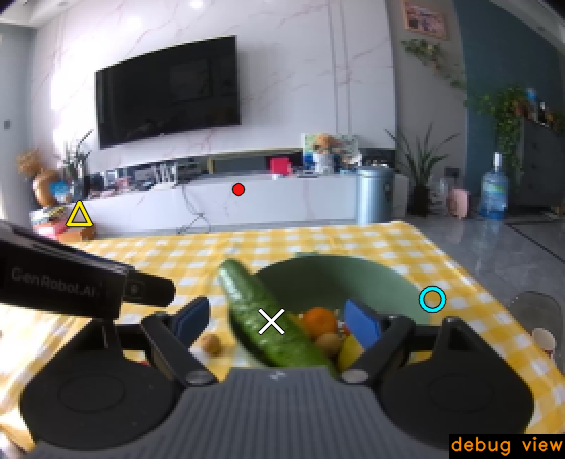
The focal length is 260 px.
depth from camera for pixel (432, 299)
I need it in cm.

It's about 35 cm away.

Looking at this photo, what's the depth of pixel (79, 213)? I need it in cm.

Estimated at 181 cm.

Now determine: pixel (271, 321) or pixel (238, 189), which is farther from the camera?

Pixel (238, 189), by depth.

